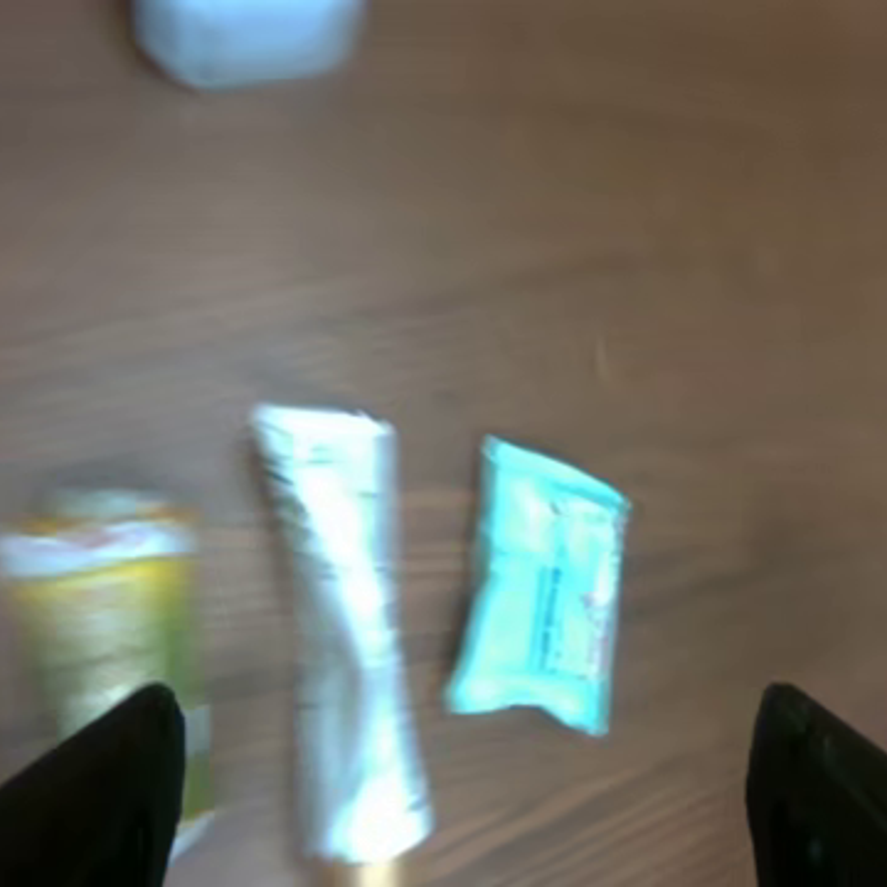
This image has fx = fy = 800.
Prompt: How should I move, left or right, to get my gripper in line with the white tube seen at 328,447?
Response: left

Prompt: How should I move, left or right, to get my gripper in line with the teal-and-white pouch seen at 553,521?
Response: right

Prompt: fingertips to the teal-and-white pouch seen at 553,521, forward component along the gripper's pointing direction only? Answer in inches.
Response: 10.6

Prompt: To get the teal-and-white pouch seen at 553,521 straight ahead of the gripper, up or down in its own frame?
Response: down

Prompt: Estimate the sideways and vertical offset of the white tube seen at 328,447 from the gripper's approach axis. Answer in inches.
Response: left: 2.1 / down: 3.3

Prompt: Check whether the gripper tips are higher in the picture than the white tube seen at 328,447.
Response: no

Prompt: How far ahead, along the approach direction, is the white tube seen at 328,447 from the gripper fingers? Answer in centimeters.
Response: 24.6

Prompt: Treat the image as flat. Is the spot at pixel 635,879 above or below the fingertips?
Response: below

